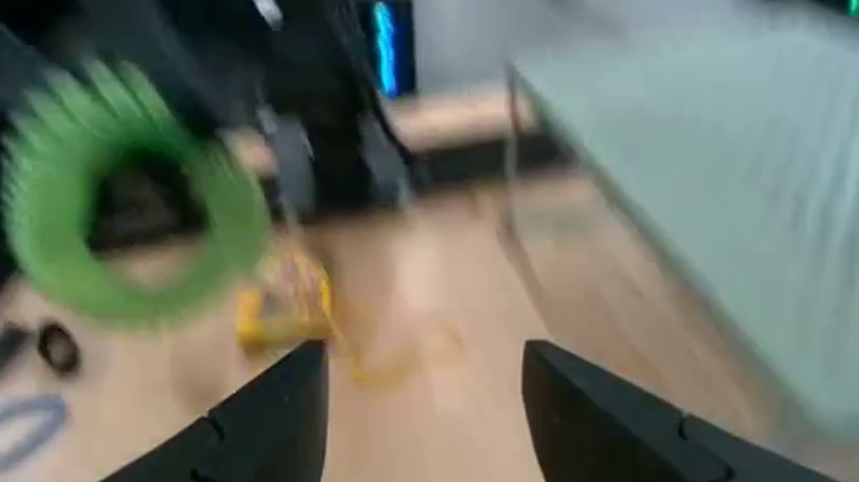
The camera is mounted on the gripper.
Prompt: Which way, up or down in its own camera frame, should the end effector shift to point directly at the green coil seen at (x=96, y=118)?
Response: up

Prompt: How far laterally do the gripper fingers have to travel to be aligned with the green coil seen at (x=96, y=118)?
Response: left: 0.052 m

